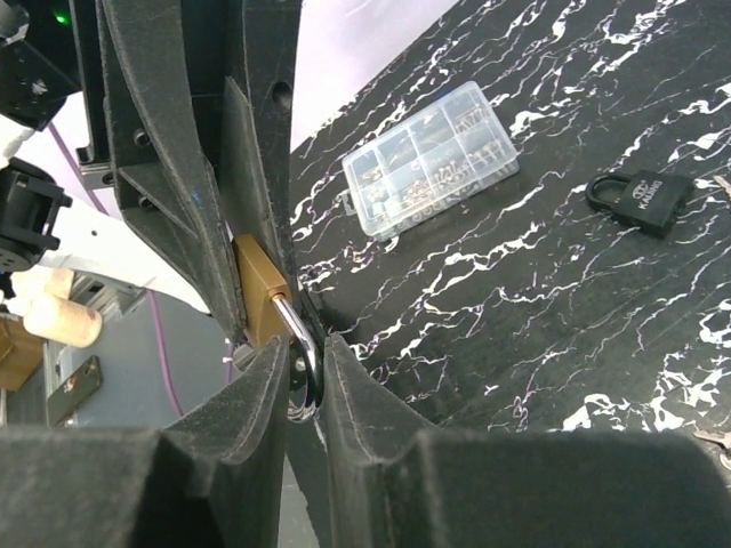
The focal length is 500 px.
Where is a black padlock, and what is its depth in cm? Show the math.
Position in the image: (643, 200)
Edge pixels: (597, 177), (681, 211)
Apparent span = √((681 - 597)² + (211 - 177)²) = 91 px
True span ≈ 8.7 cm
Distance from the camera = focal length · true span / apparent span = 500 · 8.7 / 91 = 47.8 cm
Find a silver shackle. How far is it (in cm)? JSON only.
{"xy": [304, 344], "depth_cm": 14.8}
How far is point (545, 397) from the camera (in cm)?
48.1
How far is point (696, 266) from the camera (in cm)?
45.1
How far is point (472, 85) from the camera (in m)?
0.619
